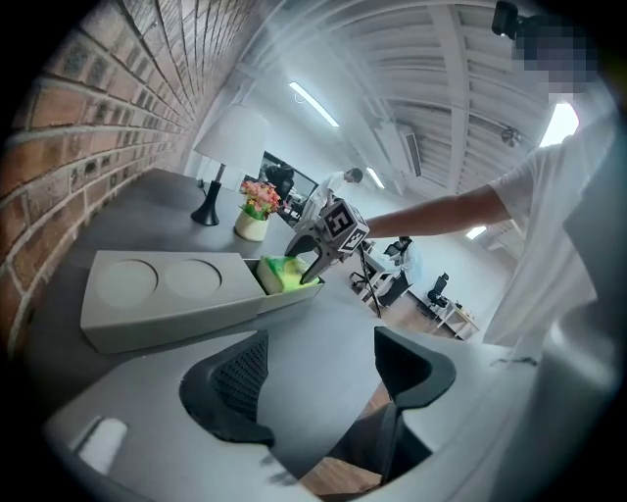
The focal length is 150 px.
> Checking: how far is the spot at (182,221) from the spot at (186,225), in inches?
It's about 1.1 inches.
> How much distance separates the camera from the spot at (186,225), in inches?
Maybe 13.9 inches.
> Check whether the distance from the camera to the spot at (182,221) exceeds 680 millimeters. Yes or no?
No.
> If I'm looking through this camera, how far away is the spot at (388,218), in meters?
It's about 0.333 meters away.
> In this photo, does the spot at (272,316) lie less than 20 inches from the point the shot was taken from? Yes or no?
Yes.
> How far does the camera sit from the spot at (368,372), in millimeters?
I'd say 270 millimeters.
